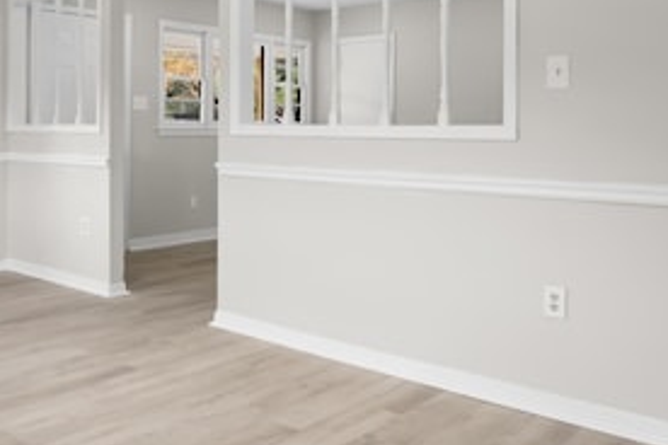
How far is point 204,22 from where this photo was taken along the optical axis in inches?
294

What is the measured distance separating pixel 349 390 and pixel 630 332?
1115 mm

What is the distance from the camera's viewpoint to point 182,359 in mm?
3788

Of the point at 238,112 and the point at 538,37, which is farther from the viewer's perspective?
the point at 238,112

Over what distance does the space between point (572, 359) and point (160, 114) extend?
4923 millimetres

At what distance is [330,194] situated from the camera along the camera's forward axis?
12.9 ft

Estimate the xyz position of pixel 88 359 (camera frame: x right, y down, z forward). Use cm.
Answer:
(-121, 67, 369)

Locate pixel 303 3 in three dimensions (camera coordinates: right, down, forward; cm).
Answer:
(-35, -247, 843)

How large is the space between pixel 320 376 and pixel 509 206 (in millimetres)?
1138

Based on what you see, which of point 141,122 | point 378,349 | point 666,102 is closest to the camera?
point 666,102

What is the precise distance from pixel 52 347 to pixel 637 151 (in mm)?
2814

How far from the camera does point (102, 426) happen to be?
9.52 ft

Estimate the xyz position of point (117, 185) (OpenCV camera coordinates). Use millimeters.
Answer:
(-1478, -249, 5018)

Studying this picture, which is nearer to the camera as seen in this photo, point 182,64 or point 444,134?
point 444,134

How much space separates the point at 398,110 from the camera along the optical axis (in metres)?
8.67

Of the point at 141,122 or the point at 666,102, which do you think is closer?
the point at 666,102

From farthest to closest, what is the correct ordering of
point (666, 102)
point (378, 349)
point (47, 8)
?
1. point (47, 8)
2. point (378, 349)
3. point (666, 102)

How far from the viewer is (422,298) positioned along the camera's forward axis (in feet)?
12.0

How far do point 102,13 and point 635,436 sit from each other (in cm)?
375

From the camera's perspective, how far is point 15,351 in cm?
373

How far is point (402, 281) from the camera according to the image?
3.72m

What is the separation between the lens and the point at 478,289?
3.51 meters

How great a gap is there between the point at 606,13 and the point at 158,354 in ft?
8.28
